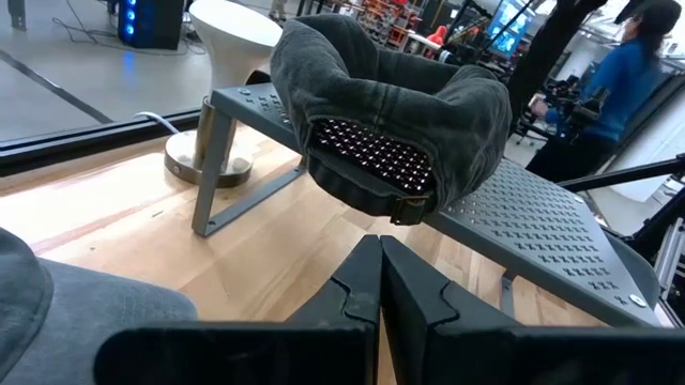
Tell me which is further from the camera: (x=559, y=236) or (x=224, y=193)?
(x=224, y=193)

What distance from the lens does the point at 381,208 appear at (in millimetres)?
195

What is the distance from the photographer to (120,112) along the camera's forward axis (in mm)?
2118

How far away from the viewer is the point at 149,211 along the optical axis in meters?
0.33

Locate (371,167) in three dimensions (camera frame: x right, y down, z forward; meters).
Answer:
(0.015, -0.016, 0.197)

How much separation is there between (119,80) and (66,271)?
9.126ft

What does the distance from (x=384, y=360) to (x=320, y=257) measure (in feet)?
0.40

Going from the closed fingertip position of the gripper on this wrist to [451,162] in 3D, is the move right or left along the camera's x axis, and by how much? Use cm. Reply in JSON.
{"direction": "right", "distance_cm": 4.7}

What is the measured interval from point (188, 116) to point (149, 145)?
0.277ft

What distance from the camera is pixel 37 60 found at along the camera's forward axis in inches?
89.11

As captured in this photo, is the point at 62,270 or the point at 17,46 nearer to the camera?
the point at 62,270

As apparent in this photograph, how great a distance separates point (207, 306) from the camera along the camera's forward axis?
268mm

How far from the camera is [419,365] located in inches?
2.57

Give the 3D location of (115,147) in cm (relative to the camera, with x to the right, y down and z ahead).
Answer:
(-25.8, -5.4, 38.5)

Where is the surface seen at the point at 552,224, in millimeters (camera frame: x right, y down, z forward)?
(169, 23, 280)

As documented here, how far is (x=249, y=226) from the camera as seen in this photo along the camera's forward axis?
14.24 inches

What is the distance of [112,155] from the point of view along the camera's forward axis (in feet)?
1.23

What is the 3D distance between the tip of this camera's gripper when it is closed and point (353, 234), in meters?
0.31

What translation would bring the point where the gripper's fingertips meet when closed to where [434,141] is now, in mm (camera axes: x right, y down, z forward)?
(36, -47, 70)

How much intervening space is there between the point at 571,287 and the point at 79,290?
303mm

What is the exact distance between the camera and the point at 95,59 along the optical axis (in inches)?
101.44

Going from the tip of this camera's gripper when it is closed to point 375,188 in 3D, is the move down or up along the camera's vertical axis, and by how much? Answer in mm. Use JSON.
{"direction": "up", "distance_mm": 23}

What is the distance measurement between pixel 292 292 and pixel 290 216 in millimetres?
112

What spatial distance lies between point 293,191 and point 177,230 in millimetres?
158

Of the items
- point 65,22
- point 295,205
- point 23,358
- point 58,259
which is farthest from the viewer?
point 65,22

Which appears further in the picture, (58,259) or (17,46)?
(17,46)

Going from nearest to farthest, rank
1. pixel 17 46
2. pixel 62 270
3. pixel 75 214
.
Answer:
pixel 62 270, pixel 75 214, pixel 17 46
